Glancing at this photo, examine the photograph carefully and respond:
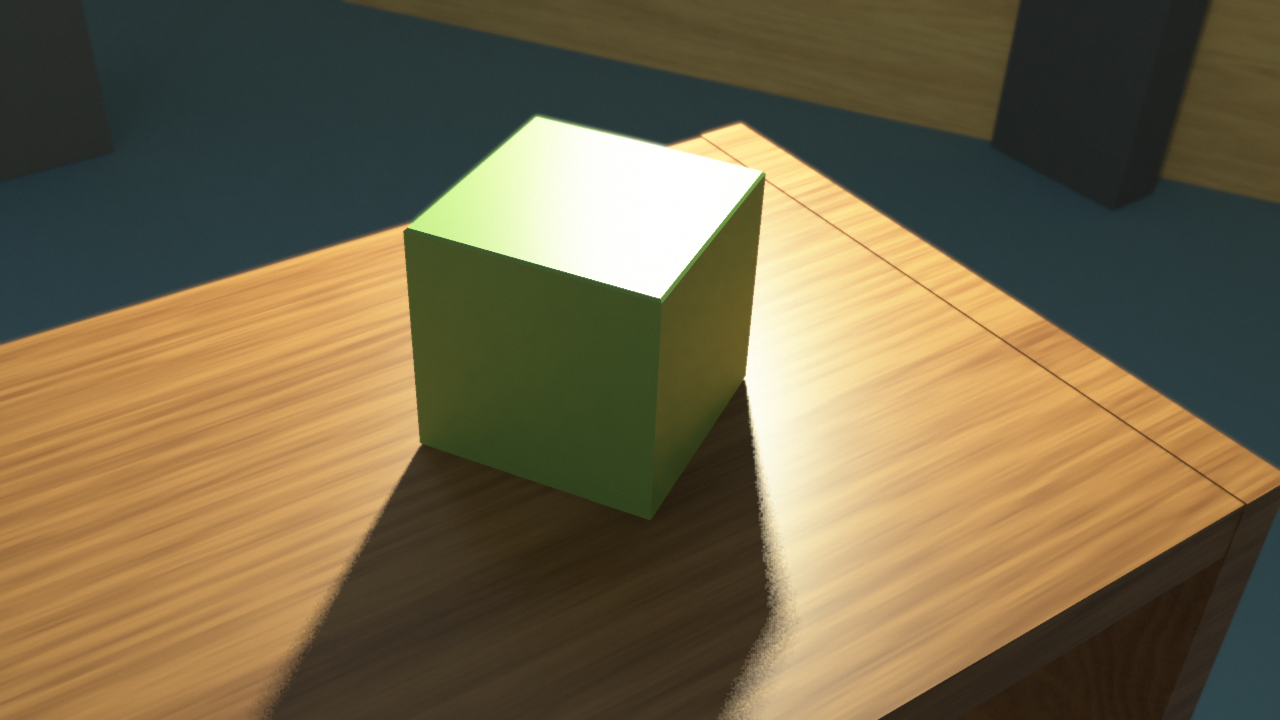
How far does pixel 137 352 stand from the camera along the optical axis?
336 mm

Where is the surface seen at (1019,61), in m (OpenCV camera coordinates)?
(0.739, -0.581, 2.698)

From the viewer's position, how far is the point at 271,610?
0.887ft

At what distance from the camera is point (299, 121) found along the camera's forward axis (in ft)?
9.265

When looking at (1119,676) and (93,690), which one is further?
(1119,676)

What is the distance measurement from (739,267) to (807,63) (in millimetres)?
2717

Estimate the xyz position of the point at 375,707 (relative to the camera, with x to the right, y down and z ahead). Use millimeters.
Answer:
(-48, 63, 252)

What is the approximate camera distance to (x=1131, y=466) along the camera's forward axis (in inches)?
12.37

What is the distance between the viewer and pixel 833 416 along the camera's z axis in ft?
1.067

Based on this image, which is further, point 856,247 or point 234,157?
point 234,157

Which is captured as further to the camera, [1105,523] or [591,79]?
[591,79]

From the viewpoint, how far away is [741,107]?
9.658 feet

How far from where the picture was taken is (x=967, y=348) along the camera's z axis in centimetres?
34.9

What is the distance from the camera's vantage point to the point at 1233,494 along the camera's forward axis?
1.007 feet

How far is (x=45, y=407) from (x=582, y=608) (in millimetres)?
138

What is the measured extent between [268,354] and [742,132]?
17.4 cm

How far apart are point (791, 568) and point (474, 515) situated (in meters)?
0.068

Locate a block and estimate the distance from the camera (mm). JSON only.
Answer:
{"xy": [583, 310], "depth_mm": 270}
